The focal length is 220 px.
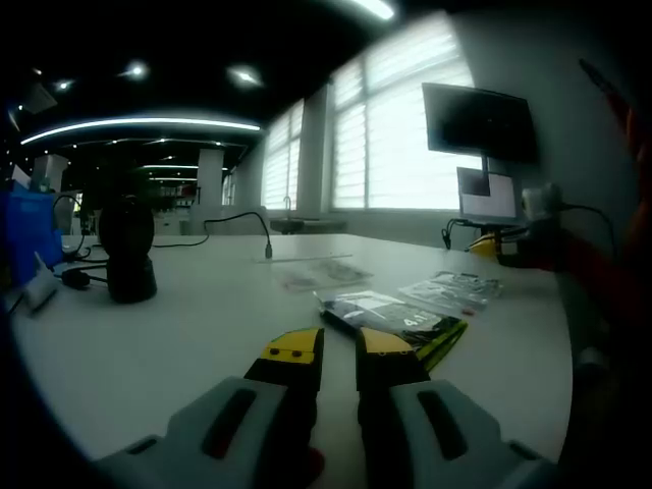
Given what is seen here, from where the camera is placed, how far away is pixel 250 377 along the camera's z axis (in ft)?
0.22

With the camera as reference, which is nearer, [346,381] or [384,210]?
[346,381]

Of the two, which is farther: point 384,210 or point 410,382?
point 384,210

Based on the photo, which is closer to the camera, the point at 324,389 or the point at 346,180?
the point at 324,389

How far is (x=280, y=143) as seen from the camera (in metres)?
3.53

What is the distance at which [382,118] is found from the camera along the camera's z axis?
1730mm

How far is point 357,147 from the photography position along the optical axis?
6.714 feet

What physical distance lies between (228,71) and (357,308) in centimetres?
325.6

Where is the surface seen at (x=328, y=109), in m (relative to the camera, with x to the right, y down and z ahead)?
(-0.048, -1.547, 2.281)

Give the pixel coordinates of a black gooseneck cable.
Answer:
(269,251)

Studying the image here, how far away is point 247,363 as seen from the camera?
0.15 meters

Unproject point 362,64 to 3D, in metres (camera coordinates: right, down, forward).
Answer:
(0.330, -1.920, 1.810)

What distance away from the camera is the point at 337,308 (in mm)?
244

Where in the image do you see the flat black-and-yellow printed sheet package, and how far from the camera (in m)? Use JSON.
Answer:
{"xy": [392, 317], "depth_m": 0.220}

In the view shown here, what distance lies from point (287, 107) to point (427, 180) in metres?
2.94

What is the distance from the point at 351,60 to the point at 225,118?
102.81 inches

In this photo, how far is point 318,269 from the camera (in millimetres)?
485

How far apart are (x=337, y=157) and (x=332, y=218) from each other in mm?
698

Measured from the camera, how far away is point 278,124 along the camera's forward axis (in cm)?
361.0

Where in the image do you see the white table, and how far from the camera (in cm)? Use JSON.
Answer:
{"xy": [183, 326], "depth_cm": 18.5}
